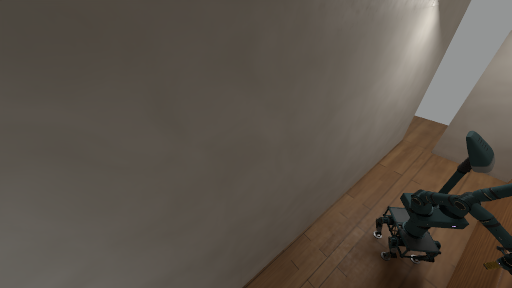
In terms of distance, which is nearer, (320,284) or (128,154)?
(128,154)

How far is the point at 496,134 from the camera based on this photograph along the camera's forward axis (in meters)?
2.681

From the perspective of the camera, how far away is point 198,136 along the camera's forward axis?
0.868 m

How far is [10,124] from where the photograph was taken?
499 mm

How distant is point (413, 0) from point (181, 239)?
2493 mm

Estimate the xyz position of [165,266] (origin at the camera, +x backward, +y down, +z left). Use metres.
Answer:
(-1.150, 0.766, 0.566)

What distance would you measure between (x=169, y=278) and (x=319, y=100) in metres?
1.604

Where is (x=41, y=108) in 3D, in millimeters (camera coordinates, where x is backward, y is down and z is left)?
(-520, -101, 607)

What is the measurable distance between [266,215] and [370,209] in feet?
6.308

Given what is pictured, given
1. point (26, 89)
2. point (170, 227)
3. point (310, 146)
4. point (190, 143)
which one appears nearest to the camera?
point (26, 89)

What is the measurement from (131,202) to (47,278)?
0.417 m

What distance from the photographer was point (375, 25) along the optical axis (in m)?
1.330

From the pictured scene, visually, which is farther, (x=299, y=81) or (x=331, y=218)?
(x=331, y=218)

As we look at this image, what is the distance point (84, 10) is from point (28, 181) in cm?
54.4

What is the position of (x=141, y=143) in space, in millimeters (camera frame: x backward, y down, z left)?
(-727, -2, 453)

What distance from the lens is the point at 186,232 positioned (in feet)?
3.685

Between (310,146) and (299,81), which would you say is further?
(310,146)

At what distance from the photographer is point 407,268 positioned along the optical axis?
211.0cm

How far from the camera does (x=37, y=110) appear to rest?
0.518m

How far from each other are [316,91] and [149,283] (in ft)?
5.350

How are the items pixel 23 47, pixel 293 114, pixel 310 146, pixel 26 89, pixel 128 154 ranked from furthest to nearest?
pixel 310 146 > pixel 293 114 > pixel 128 154 > pixel 26 89 > pixel 23 47

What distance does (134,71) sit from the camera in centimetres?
60.9

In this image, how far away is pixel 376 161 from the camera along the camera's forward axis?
3303mm
